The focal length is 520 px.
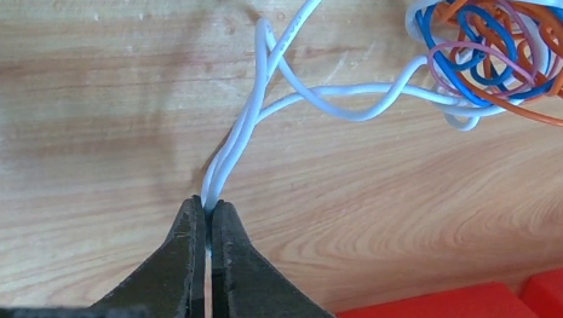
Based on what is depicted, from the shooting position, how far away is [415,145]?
7.96 inches

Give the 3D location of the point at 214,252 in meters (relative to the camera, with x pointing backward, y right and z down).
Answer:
(-0.106, -0.014, 0.019)

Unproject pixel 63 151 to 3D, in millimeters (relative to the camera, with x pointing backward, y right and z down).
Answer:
(-145, -63, -2)

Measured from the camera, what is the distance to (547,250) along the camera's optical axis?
280mm

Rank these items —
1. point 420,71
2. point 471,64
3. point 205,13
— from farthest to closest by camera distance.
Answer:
point 420,71, point 471,64, point 205,13

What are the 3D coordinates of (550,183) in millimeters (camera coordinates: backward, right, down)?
(-249, 119, 11)

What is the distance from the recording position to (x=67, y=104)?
0.138 metres

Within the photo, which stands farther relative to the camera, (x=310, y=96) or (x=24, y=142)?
(x=310, y=96)

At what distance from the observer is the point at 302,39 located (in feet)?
0.518

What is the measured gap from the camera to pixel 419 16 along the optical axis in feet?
0.525

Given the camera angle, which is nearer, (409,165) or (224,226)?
(224,226)

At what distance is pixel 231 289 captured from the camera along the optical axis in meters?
0.087

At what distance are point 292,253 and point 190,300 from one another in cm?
12.7

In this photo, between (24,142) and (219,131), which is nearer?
(24,142)

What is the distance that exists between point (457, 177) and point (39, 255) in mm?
161

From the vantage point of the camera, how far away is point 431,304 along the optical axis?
253 mm

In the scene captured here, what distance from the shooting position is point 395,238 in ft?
0.744

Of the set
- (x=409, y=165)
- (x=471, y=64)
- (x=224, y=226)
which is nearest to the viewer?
(x=224, y=226)

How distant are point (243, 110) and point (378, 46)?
0.048 m

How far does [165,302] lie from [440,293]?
0.685 feet

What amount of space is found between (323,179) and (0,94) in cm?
11.2

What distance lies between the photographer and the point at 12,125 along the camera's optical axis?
0.441 feet

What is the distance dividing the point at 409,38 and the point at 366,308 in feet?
0.418
